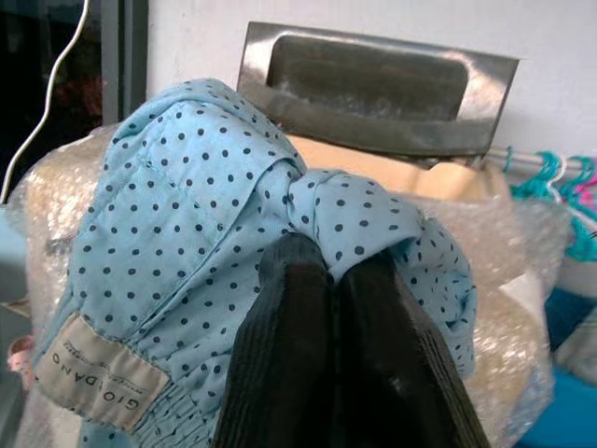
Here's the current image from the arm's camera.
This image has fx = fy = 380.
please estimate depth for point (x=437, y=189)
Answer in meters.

Depth: 0.565 m.

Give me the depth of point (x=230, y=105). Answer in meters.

About 0.122 m.

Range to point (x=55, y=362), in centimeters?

It's about 10.9 cm away.

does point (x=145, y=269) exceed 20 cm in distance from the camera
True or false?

false

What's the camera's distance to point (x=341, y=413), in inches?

It's roughly 2.6 in from the lens.

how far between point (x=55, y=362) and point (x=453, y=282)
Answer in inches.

approx 4.6 in

